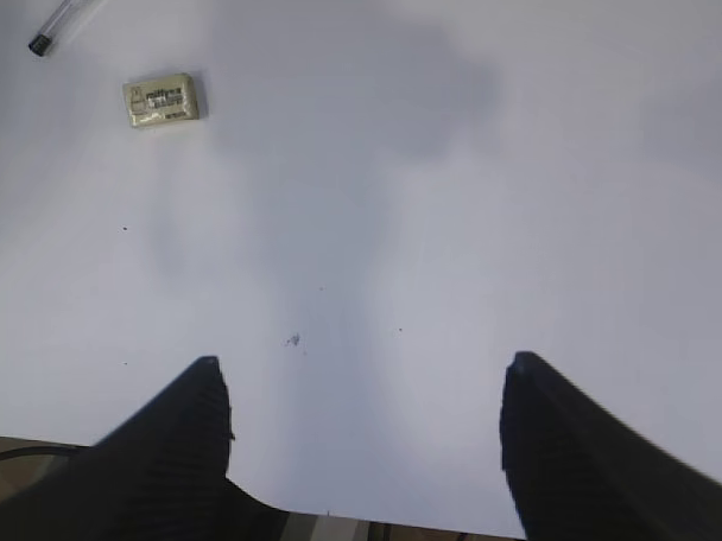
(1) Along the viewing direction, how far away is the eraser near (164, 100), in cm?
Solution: 28.6
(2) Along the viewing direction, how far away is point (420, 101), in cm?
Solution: 28.5
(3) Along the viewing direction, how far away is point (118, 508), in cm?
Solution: 7.1
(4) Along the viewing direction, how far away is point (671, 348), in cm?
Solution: 29.5
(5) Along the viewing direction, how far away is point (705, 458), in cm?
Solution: 30.4
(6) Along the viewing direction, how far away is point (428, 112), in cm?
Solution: 28.6
